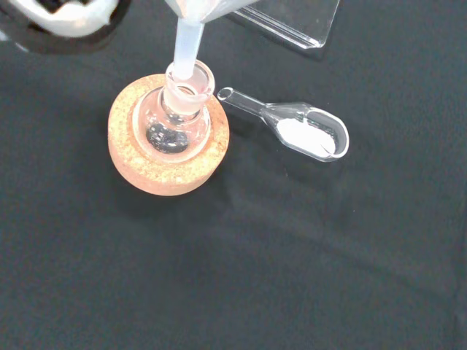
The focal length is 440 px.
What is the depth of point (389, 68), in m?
0.40
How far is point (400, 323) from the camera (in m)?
0.33
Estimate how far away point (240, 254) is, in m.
0.31
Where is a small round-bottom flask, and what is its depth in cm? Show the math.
Location: (171, 116)
Edges: (135, 107), (208, 114)
Span in pixels = √((208 - 135)² + (114 - 107)²) = 73 px
Physical span ≈ 4.6 cm
Distance = focal length × physical span / span in pixels = 440 × 4.6 / 73 = 27.7 cm
